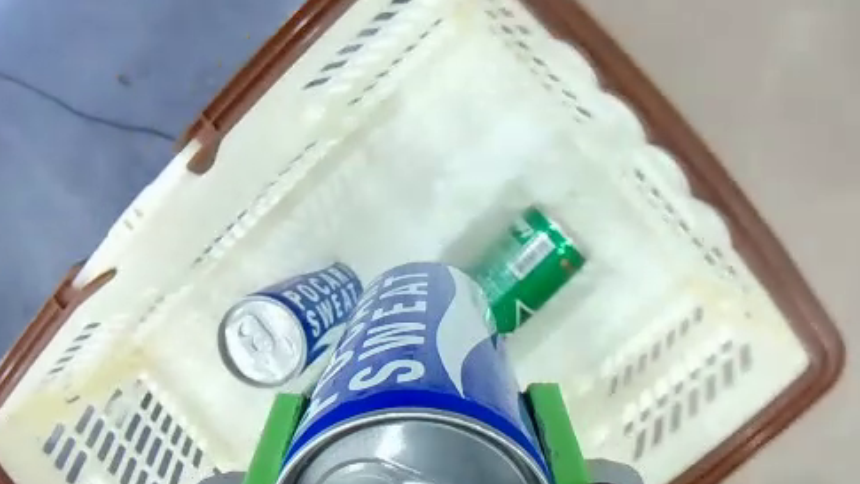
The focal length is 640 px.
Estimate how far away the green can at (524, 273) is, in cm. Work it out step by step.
Actual size ≈ 4.7 cm
Endpoints: (494, 243), (548, 297)
Size in the image = √((548 - 494)² + (297 - 243)²) = 76 px
Distance from the camera = focal length × actual size / size in the image = 640 × 4.7 / 76 = 39.6 cm
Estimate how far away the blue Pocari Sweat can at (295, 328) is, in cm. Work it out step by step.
Actual size ≈ 4.4 cm
Endpoints: (275, 287), (312, 361)
Size in the image = √((312 - 275)² + (361 - 287)²) = 83 px
Distance from the camera = focal length × actual size / size in the image = 640 × 4.4 / 83 = 33.9 cm
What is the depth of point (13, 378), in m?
0.279
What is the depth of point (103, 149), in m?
1.409
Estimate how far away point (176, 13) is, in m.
1.337
